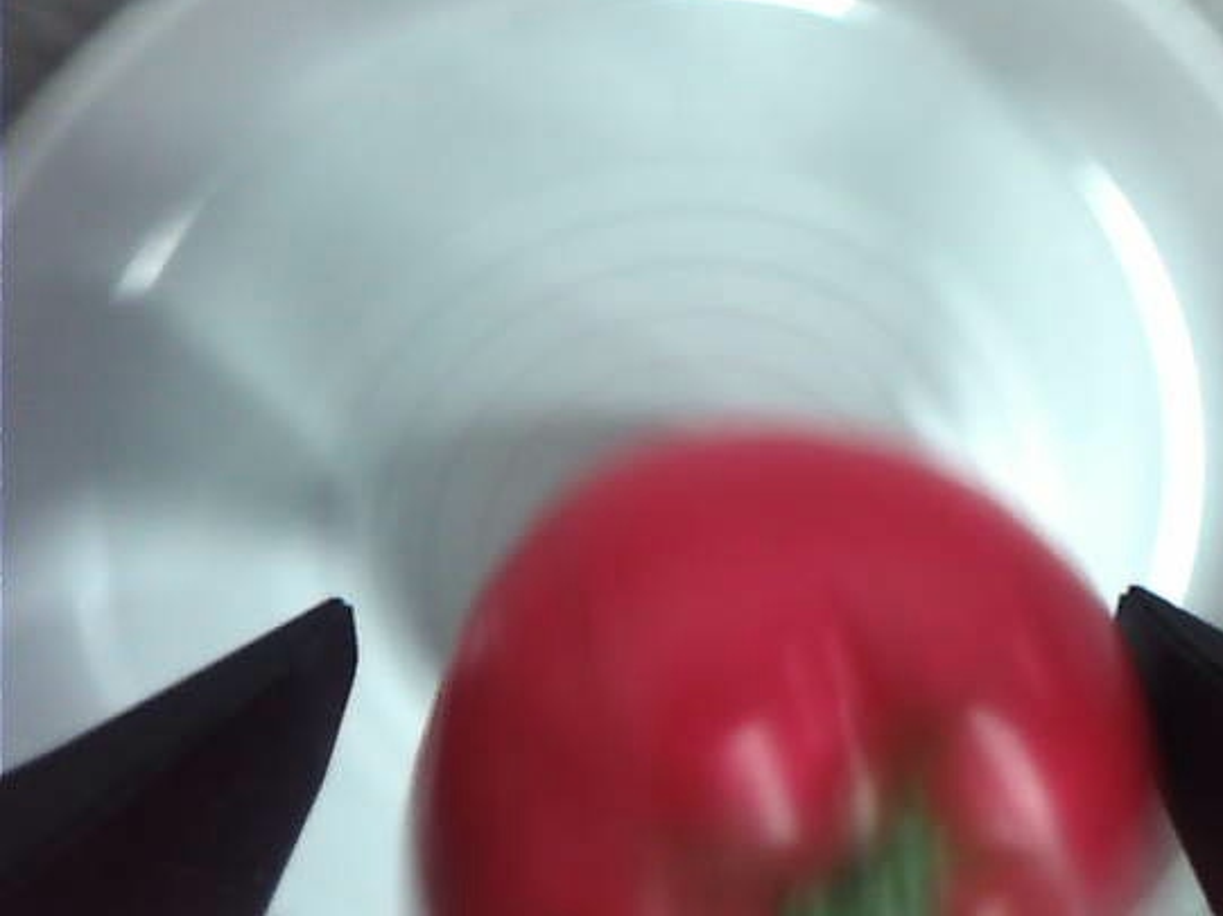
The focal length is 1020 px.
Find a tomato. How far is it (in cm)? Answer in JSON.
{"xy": [792, 690], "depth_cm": 10.3}
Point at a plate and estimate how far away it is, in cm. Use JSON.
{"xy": [681, 170], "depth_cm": 13.4}
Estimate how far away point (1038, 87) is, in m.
0.133
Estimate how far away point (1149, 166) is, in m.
0.137
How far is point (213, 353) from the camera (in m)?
0.131
